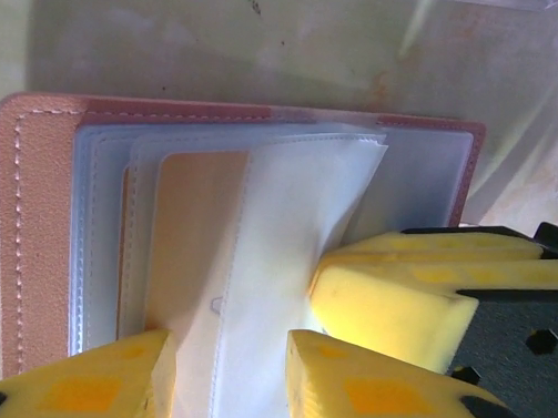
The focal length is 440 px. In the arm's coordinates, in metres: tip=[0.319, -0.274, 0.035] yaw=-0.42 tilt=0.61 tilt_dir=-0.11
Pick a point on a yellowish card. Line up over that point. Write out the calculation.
Yellowish card: at (192, 244)
Where the gripper would land: (198, 293)
Gap right in the picture: about -0.002 m
Gap up in the picture: about 0.014 m
Picture right, in the arm's axes = (cos(yaw), sin(yaw)) = (cos(-0.42), sin(-0.42)) = (0.913, -0.408)
Picture up, in the arm's axes = (-sin(yaw), cos(yaw)) = (0.408, 0.913)
Move = gap right * picture right + gap up * picture up = -0.002 * (0.913, -0.408) + 0.014 * (0.408, 0.913) = (0.004, 0.014) m
Goal = tip + move = (0.319, -0.274) + (0.004, 0.014) = (0.323, -0.260) m
Length of the move = sqrt(0.004^2 + 0.014^2) = 0.015 m
Lined up to begin with (within 0.02 m)? 0.015 < 0.02, so yes
